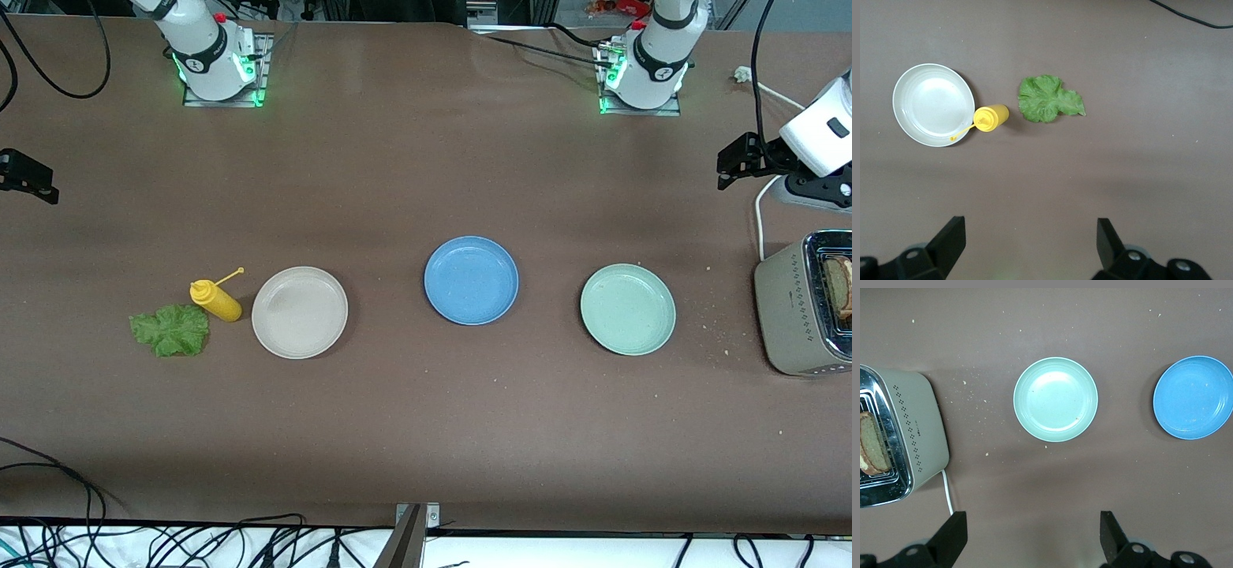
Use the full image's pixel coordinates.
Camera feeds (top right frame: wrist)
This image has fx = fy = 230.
> Would you say the green lettuce leaf at x=1049, y=99 or the yellow squeeze bottle at x=991, y=118 is farther from the camera?
The green lettuce leaf
> how far away is the beige plate at x=930, y=105 from the camera in this shot
555 millimetres
> The green lettuce leaf at x=1049, y=99 — how wide is it in reality?
145 millimetres
> Next, the distance between the green lettuce leaf at x=1049, y=99 and the beige plate at x=930, y=105.
295 millimetres
